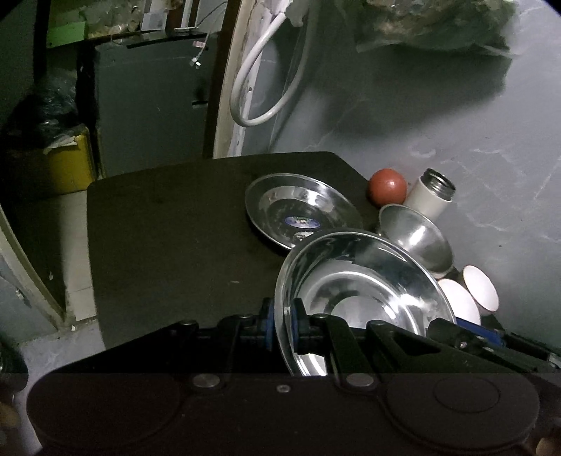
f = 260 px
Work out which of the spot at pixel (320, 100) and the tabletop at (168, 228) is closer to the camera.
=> tabletop at (168, 228)
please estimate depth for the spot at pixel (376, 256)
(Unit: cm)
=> 20.6
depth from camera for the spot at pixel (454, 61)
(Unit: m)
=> 0.271
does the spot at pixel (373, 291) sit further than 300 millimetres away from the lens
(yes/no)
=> no
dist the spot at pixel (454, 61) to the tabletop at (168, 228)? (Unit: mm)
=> 490
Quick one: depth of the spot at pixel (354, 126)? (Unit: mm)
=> 489
